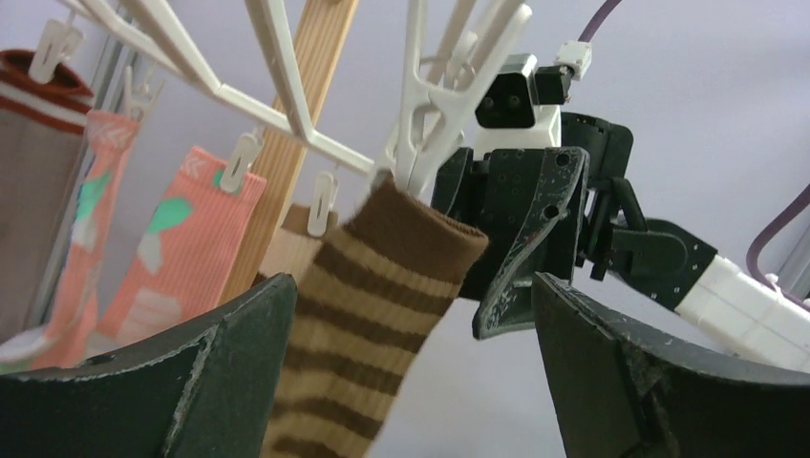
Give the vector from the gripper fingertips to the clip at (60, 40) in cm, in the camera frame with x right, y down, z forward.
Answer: -25.1, -15.4, 14.3
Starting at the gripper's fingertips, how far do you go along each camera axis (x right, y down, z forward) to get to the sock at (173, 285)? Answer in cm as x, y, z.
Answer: -21.0, 3.1, 21.1
